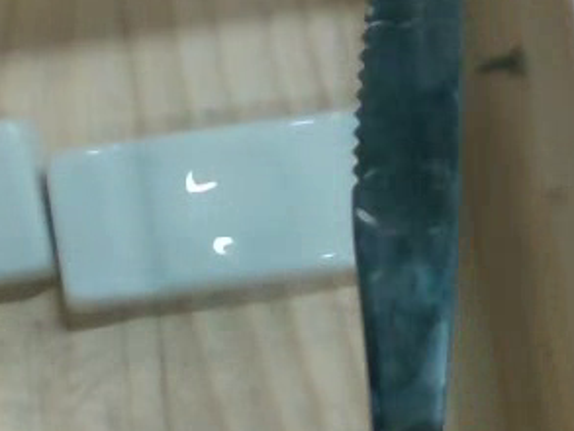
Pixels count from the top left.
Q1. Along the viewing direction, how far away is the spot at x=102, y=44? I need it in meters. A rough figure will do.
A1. around 0.36m

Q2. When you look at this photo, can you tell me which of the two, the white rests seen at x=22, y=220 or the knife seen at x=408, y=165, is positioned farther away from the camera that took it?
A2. the white rests

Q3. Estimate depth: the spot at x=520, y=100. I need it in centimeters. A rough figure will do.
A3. around 31cm

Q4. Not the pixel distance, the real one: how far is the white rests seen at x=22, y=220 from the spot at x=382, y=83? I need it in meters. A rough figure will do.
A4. around 0.18m

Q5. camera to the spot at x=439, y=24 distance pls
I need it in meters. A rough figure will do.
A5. around 0.17m

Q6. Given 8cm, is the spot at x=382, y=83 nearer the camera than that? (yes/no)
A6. no

